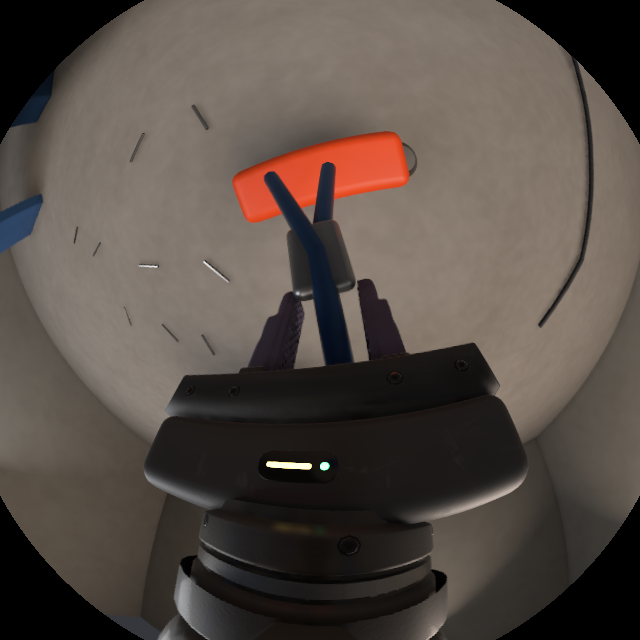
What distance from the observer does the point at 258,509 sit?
0.031m

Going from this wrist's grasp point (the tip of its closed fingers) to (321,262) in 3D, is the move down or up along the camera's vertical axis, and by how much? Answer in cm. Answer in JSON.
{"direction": "up", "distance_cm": 1.9}

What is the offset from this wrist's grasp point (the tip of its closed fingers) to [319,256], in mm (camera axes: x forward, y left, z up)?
(-20, 7, 24)

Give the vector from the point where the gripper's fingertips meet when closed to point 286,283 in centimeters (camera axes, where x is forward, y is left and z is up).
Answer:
(43.1, 9.7, 8.3)

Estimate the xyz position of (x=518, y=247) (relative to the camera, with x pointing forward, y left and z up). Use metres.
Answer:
(0.448, -0.602, 0.220)

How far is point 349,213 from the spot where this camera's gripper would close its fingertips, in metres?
0.395

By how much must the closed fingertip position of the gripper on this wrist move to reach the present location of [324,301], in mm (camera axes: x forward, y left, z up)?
(-31, 4, -5)

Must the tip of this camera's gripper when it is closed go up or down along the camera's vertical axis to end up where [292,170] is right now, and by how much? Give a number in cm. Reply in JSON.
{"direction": "up", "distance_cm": 18.9}

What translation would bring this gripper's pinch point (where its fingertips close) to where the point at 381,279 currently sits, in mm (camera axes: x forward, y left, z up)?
(407, -155, 91)

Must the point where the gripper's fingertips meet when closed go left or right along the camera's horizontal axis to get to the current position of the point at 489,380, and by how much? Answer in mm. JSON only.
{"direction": "right", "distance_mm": 40}

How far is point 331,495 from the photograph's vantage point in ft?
0.114

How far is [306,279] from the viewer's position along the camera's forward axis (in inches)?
5.19

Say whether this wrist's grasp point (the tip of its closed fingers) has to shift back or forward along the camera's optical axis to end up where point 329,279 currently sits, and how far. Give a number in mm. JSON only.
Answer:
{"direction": "back", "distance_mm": 25}

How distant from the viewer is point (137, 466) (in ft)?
5.348

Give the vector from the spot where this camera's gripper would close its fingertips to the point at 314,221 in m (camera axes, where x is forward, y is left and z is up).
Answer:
(0.003, 0.011, 0.059)

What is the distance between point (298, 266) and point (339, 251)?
28 millimetres

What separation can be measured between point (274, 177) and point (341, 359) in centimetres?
17.9

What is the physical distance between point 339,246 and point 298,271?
3.1 centimetres

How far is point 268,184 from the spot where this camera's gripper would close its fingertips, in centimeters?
12.9

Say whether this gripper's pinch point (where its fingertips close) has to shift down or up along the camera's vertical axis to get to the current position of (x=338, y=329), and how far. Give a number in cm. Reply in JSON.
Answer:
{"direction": "down", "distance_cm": 2.1}
